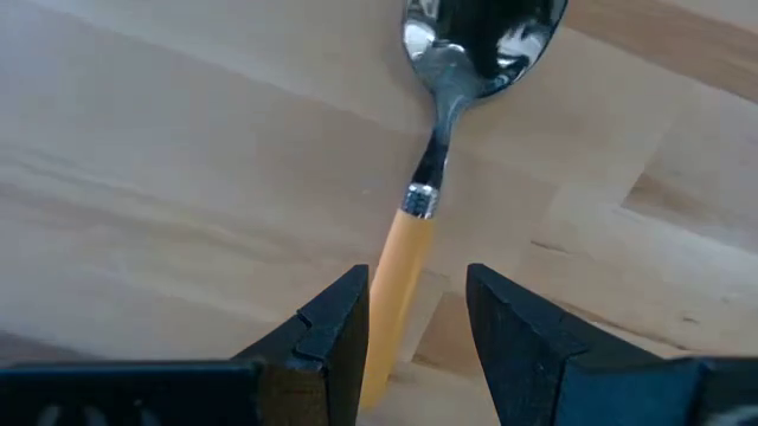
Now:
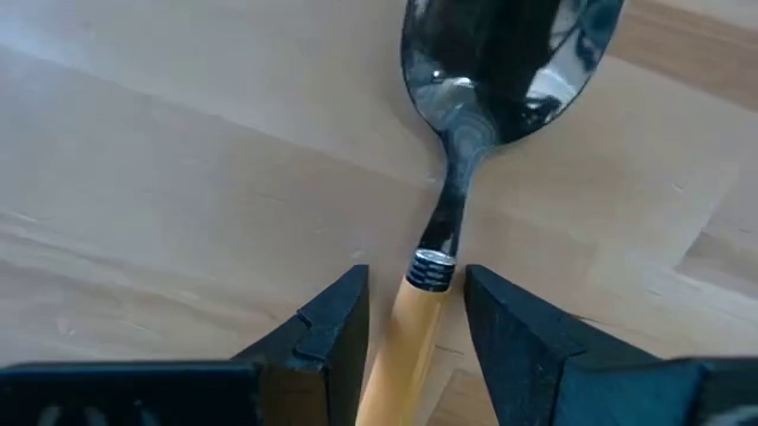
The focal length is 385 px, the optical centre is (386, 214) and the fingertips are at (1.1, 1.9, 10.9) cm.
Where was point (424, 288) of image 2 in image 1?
[415, 214]
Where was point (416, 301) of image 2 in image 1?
[407, 227]
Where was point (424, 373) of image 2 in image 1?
[413, 295]
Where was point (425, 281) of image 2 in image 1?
[416, 209]
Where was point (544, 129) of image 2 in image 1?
[514, 85]
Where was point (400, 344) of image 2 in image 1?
[392, 268]
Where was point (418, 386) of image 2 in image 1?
[407, 310]
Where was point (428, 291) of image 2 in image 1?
[417, 217]
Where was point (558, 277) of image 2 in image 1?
[525, 212]
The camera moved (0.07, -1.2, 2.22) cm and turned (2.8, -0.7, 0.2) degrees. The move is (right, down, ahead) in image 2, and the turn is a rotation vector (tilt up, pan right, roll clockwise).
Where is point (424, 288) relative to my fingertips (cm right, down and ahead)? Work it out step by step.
In image 1: (415, 214)
Lens distortion: small
With the camera's turn undone = (415, 214) rotated by (-2.8, 0.7, -0.2) degrees = (420, 233)
Parallax in y = 233 - 288 = -55 px
Pixels from centre = 233 - 214 = 19 px
Depth = (focal length * move down - pixels from centre * move ahead) / parallax = (385 * (-1.2) - 19 * 2.22) / (-55) = (-462 - 42.18) / (-55) = -504.18 / (-55) = 9.2 cm
Right of the camera = (x - centre x) * depth / focal length = (424 - 386) * 9.2 / 385 = 0.9 cm
Down from the camera = (y - centre y) * depth / focal length = (288 - 214) * 9.2 / 385 = 1.8 cm
From the fingertips = (right, down, depth) - fingertips = (0.9, 1.8, 9.2) - (1.1, 1.9, 10.9) = (-0.2, -0.1, -1.7) cm
Between the fingers? yes
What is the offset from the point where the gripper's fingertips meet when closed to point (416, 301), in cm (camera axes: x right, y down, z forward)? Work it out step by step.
In image 1: (407, 227)
Lens distortion: small
With the camera's turn undone = (407, 227) rotated by (-2.8, 0.7, -0.2) degrees = (412, 246)
Parallax in y = 246 - 301 = -55 px
Pixels from centre = 246 - 214 = 32 px
Depth = (focal length * move down - pixels from centre * move ahead) / parallax = (385 * (-1.2) - 32 * 2.22) / (-55) = (-462 - 71.04) / (-55) = -533.04 / (-55) = 9.7 cm
Right of the camera = (x - centre x) * depth / focal length = (416 - 386) * 9.7 / 385 = 0.8 cm
Down from the camera = (y - centre y) * depth / focal length = (301 - 214) * 9.7 / 385 = 2.2 cm
From the fingertips = (right, down, depth) - fingertips = (0.8, 2.2, 9.7) - (1.1, 1.9, 10.9) = (-0.3, 0.3, -1.2) cm
Between the fingers? yes
